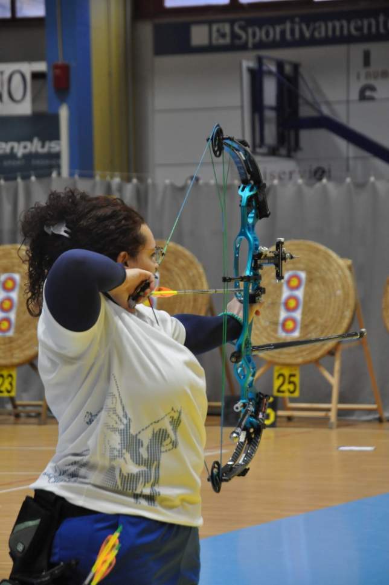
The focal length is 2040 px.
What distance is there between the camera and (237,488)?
6699 millimetres

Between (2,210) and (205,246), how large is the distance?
4.36 ft

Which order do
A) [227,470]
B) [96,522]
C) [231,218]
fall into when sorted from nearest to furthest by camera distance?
[96,522] < [227,470] < [231,218]

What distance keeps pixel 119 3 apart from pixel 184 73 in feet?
3.01

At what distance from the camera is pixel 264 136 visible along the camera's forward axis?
1772cm

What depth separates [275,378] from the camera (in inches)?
412

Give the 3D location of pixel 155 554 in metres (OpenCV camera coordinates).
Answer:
(-0.05, 0.35, 2.68)

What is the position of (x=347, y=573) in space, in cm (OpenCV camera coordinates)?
(33, 62, 446)

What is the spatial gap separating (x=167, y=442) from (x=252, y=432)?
111cm

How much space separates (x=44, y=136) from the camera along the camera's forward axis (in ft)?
51.6

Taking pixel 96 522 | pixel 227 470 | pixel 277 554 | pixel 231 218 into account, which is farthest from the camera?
pixel 231 218

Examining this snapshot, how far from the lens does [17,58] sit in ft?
60.6

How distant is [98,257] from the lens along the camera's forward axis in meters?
2.57

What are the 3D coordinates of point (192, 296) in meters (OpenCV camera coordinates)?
(-0.01, 0.02, 10.98)

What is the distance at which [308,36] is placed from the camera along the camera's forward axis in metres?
17.4

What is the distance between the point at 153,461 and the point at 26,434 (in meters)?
7.26

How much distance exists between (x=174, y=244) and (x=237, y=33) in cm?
674

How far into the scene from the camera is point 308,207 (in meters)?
11.1

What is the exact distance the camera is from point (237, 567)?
4.56 m

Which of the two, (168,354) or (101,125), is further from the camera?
(101,125)

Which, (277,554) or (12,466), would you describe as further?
(12,466)

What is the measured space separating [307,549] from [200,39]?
43.5 ft

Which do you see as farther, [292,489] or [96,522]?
[292,489]
